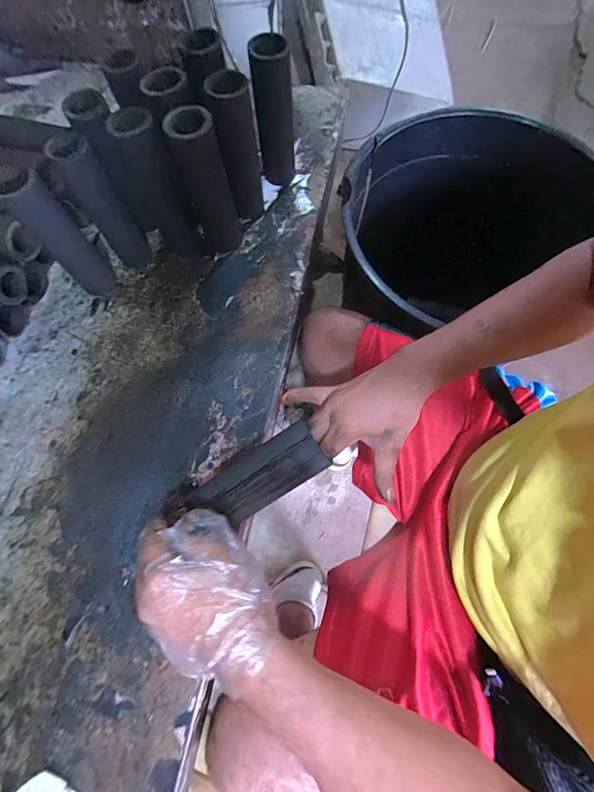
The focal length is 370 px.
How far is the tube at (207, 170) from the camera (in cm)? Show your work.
Edges: (182, 105), (222, 254)
Actual size ~ 20.9 cm
Size in pixels = sqrt((222 - 182)**2 + (254 - 105)**2) = 154 px
Distance from the camera = focal length * actual size / size in pixels = 370 * 20.9 / 154 = 50.2 cm
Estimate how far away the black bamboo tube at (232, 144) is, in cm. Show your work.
Edges: (222, 69), (246, 220)
Actual size ~ 20.8 cm
Size in pixels = sqrt((246 - 222)**2 + (220 - 69)**2) = 153 px
Distance from the camera = focal length * actual size / size in pixels = 370 * 20.8 / 153 = 50.3 cm
